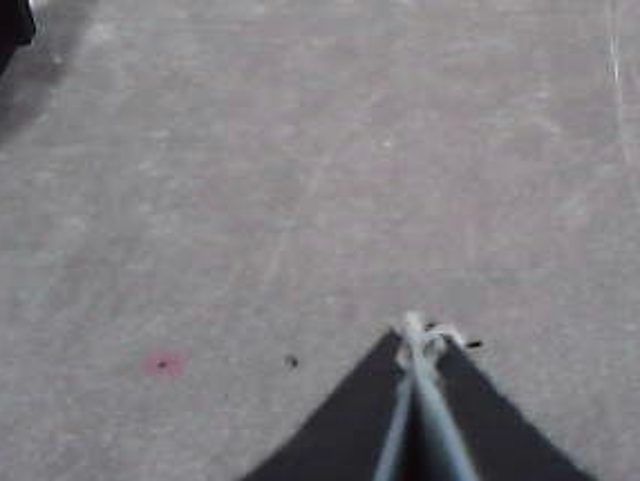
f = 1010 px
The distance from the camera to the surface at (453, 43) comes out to 44 cm.
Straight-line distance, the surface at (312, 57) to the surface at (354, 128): 6 cm.
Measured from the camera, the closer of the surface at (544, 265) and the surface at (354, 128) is the surface at (544, 265).
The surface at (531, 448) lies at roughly 10 cm from the camera.
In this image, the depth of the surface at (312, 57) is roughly 43 cm.
